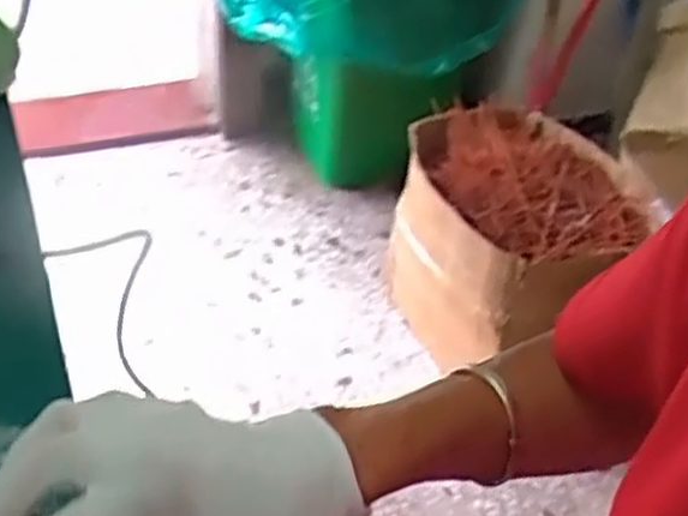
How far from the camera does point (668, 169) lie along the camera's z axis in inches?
47.33

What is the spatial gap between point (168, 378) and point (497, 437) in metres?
1.168

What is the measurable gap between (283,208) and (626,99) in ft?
2.637

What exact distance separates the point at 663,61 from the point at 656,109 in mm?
100

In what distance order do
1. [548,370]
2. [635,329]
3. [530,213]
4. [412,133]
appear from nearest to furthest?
[635,329] → [548,370] → [530,213] → [412,133]

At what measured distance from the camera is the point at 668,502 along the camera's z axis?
0.903 ft

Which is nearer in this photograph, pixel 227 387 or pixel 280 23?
pixel 227 387

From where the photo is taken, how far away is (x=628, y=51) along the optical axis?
195.8 centimetres

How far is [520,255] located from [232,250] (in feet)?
2.183

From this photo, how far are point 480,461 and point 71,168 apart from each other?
1.612 meters

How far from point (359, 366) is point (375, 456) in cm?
121.2

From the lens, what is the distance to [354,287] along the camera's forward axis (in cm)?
174.0

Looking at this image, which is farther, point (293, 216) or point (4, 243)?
point (293, 216)

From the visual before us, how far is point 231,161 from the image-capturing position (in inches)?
81.49

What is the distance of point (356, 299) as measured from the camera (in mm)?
1706

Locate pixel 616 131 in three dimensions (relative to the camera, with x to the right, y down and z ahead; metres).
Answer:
(0.577, -0.269, 1.949)

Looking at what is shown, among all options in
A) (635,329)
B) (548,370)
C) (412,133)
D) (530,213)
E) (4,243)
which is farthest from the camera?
(412,133)

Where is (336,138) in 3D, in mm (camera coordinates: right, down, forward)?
(-15, -241, 1826)

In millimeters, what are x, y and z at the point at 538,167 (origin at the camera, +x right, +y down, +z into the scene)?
(320, -150, 1509)

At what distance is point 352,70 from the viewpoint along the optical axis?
5.635ft

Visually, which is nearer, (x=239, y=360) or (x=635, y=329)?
(x=635, y=329)

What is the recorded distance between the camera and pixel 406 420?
39.7 cm

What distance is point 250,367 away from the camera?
1.511m
